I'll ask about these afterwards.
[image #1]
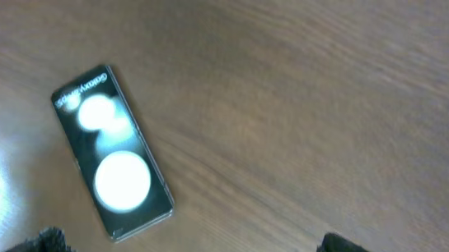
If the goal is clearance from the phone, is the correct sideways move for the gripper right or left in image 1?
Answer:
Right
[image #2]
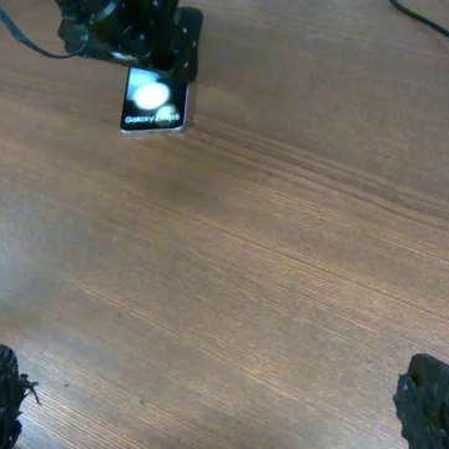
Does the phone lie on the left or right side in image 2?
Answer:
Left
